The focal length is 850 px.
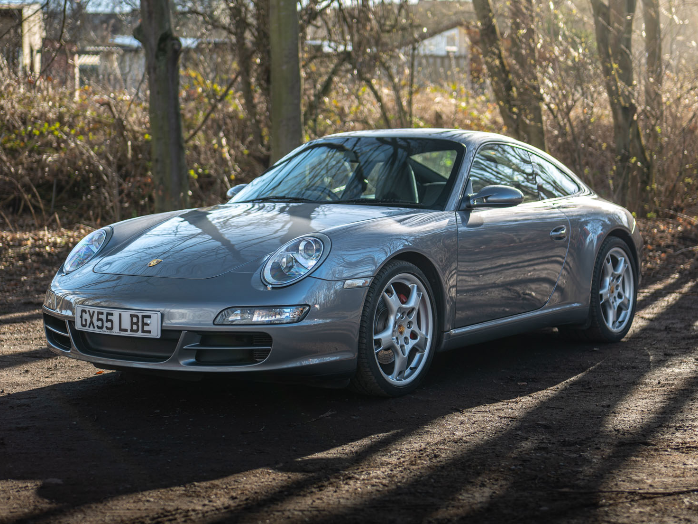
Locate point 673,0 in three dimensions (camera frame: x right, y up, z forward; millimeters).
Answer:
(4732, 3805, 12434)

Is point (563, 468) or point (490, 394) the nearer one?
point (563, 468)

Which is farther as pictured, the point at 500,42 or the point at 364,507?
the point at 500,42

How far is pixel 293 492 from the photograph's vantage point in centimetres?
296

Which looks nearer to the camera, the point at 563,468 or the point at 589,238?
the point at 563,468

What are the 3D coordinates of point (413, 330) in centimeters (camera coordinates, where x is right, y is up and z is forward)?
(34, -36, 448)

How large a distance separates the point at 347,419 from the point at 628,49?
361 inches

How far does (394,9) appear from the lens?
1242 centimetres

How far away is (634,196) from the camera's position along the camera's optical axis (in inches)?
459

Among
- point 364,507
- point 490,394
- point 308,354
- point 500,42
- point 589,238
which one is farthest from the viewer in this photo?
point 500,42

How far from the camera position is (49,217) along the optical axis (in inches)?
436

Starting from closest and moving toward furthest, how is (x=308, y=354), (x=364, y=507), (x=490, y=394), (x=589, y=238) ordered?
(x=364, y=507)
(x=308, y=354)
(x=490, y=394)
(x=589, y=238)

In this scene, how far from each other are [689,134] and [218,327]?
908 cm

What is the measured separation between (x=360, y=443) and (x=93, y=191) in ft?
29.4

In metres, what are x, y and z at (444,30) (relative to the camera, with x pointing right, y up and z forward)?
(1.65, 4.01, 14.76)

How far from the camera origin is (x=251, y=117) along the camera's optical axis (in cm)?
1263

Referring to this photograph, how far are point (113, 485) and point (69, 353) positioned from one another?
133 centimetres

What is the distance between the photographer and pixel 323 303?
3902mm

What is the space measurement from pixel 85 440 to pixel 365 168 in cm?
239

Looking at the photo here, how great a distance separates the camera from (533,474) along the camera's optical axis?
320 cm

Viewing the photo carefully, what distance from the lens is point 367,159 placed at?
522 centimetres

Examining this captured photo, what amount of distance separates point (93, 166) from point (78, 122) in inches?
28.8

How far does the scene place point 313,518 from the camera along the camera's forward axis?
2732 millimetres
